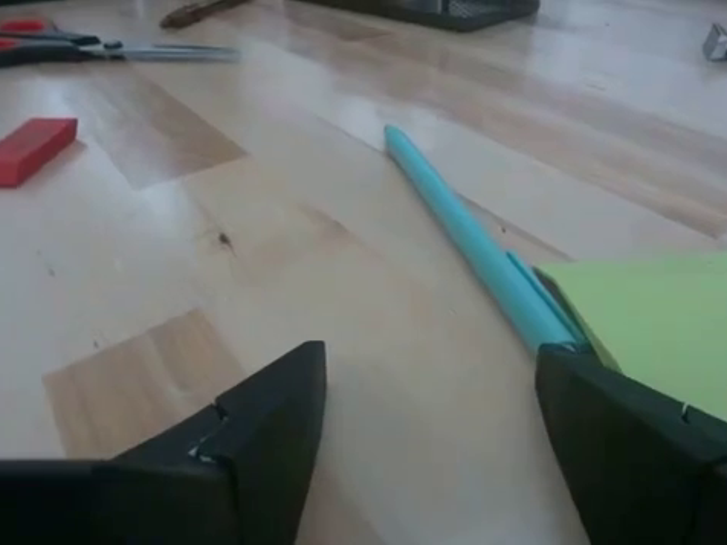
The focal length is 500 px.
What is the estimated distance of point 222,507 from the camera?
5.7 cm

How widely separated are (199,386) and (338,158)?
11.2 cm

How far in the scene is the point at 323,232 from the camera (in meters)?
0.15

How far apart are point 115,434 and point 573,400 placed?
88mm

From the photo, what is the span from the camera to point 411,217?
0.523 ft

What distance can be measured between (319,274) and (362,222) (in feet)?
0.09

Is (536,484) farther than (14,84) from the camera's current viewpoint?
No

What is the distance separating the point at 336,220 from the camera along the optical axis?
159 millimetres

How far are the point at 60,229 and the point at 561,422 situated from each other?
0.505 ft

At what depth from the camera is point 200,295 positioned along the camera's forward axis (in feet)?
0.44

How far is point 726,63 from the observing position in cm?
27.4

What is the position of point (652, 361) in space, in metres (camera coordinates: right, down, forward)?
(0.061, 0.019, 0.102)

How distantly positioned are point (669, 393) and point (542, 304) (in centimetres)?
3.2

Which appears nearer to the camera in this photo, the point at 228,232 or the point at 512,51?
the point at 228,232

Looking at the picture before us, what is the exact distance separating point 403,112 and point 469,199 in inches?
3.28

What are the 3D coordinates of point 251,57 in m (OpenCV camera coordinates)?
(-0.067, -0.130, 0.302)

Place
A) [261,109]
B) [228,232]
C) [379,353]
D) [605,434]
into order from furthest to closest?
[261,109] > [228,232] > [379,353] > [605,434]

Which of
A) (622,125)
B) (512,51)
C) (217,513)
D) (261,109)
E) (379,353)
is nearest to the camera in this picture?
(217,513)

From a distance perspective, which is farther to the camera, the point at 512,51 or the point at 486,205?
the point at 512,51

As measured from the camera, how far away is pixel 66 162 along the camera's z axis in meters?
0.20

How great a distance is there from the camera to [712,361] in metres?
0.10

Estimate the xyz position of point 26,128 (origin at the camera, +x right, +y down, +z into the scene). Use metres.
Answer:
(-0.137, -0.058, 0.207)

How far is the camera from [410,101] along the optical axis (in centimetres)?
23.6
